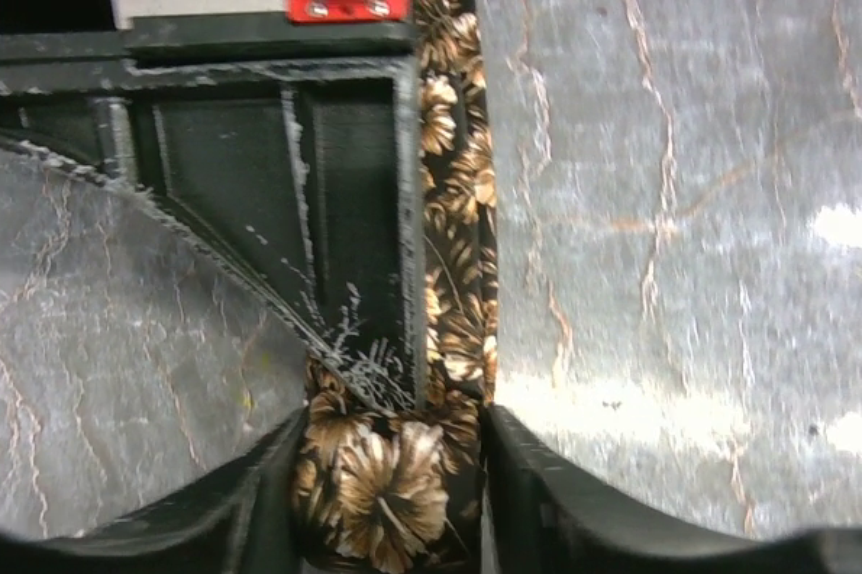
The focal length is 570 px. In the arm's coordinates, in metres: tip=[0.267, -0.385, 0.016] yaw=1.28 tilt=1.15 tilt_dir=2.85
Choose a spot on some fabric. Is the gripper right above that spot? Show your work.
Fabric: at (387, 484)
Going straight down, the gripper lands at: (400, 421)
Error right in the picture: about -0.003 m
Error up in the picture: about -0.018 m
Picture right, in the arm's axes = (cos(yaw), sin(yaw)) = (cos(1.28), sin(1.28)) = (0.287, 0.958)
Picture up, in the arm's axes = (-sin(yaw), cos(yaw)) = (-0.958, 0.287)
Move = error right * picture right + error up * picture up = -0.003 * (0.287, 0.958) + (-0.018) * (-0.958, 0.287) = (0.016, -0.008) m
Target = tip + move = (0.267, -0.385) + (0.016, -0.008) = (0.283, -0.393) m
Length of the move = sqrt(0.016^2 + (-0.008)^2) = 0.018 m
Lined up (within 0.02 m)? 0.018 < 0.02, so yes
